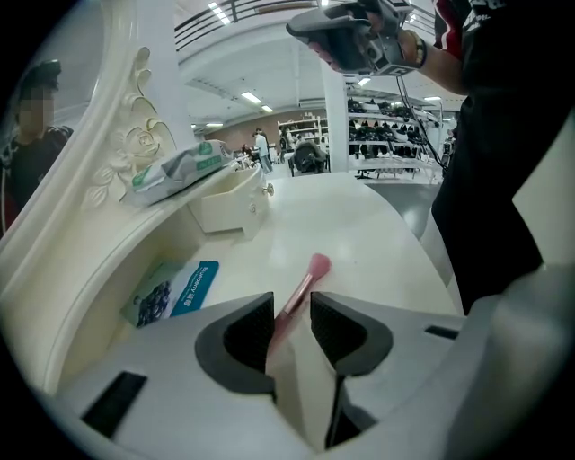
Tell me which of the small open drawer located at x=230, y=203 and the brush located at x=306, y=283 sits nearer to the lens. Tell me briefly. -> The brush is closest.
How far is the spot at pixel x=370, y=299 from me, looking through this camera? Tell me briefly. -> Somewhere near 0.103 m.
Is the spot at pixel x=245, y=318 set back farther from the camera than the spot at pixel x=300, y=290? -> No.
